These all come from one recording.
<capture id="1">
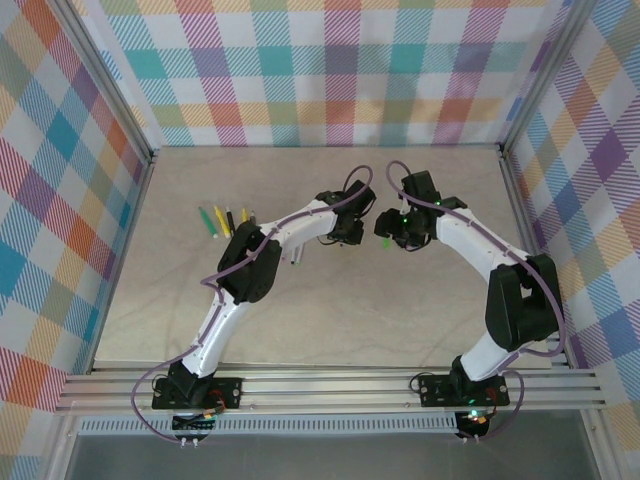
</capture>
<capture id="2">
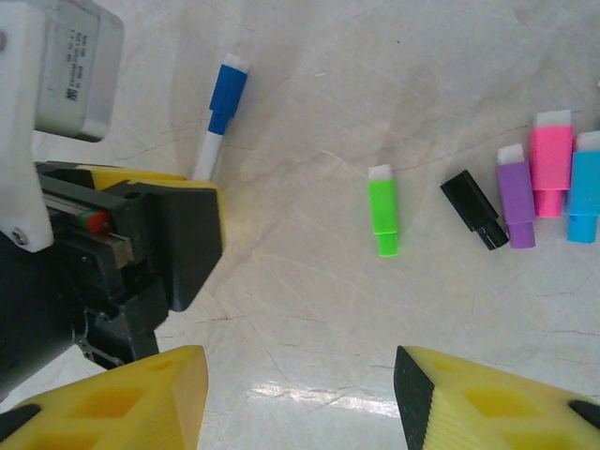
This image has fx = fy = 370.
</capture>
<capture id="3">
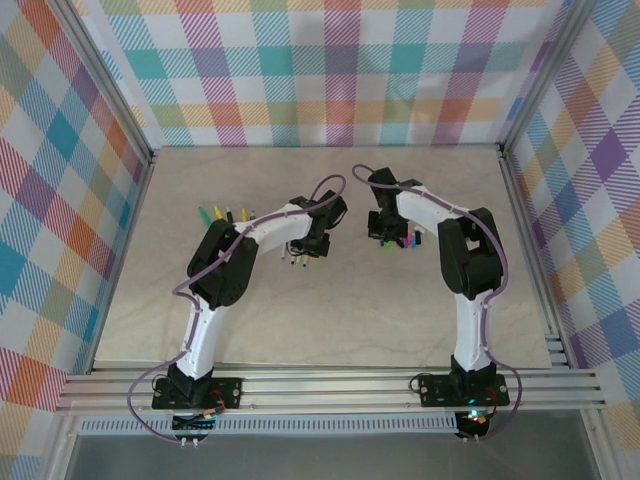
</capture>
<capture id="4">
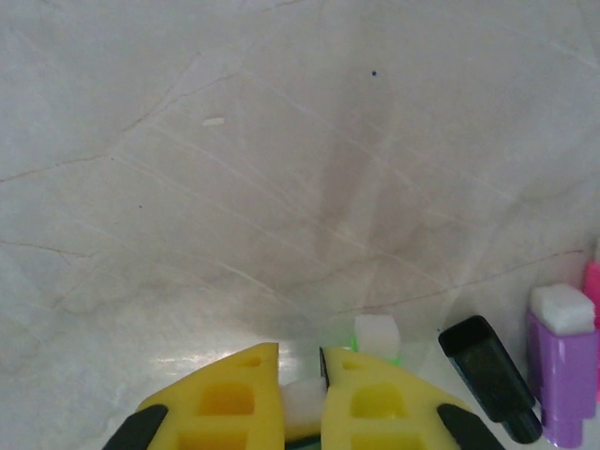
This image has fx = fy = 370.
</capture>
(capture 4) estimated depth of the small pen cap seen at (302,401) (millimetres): 72
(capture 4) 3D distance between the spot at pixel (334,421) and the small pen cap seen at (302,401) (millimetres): 11
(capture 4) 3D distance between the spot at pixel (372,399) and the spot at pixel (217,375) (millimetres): 31
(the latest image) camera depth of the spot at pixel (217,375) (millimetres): 73
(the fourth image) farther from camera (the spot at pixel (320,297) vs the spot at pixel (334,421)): spot at pixel (320,297)
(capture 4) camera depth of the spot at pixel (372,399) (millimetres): 64
